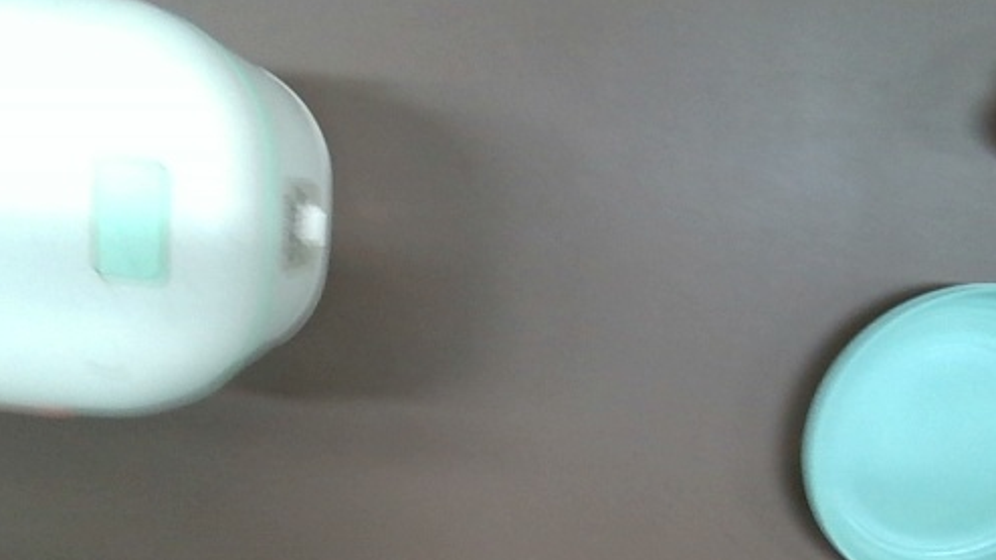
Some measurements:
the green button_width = 2.6cm.
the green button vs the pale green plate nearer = The green button.
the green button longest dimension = 4.4cm.
